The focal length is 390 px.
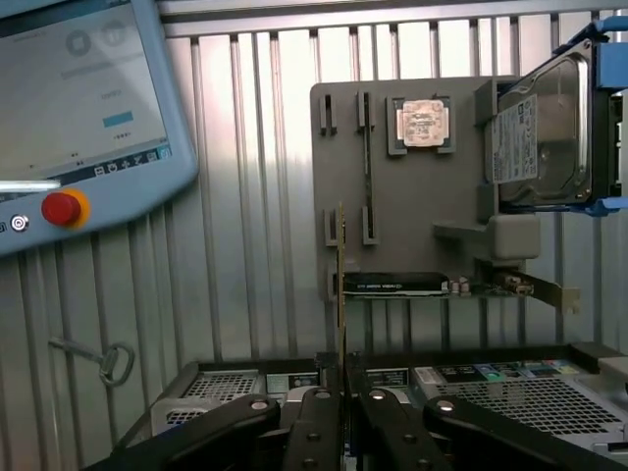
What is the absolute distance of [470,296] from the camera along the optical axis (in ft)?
1.04

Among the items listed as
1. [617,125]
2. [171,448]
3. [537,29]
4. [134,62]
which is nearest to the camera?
[171,448]

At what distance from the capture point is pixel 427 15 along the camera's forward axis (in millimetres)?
381

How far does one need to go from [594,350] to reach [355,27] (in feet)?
1.28

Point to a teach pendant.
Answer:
[79,98]

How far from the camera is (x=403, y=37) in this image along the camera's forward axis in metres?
0.38

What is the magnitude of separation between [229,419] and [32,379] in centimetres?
43.2

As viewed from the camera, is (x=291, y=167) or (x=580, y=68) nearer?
(x=580, y=68)

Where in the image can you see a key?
(103,362)

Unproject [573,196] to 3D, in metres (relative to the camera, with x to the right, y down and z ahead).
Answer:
(0.173, -0.029, 0.254)

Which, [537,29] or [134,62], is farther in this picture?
[537,29]

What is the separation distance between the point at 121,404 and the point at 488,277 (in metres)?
0.40

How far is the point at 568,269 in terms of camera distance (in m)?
0.39

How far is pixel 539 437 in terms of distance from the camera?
8.4 centimetres

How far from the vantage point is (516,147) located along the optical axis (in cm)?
31.5

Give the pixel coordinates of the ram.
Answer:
[340, 285]

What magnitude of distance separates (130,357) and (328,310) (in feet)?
0.69

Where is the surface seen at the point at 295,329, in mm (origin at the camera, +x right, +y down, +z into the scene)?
(-18, 91, 397)

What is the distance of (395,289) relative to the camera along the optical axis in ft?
1.04

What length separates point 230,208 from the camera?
39.0cm
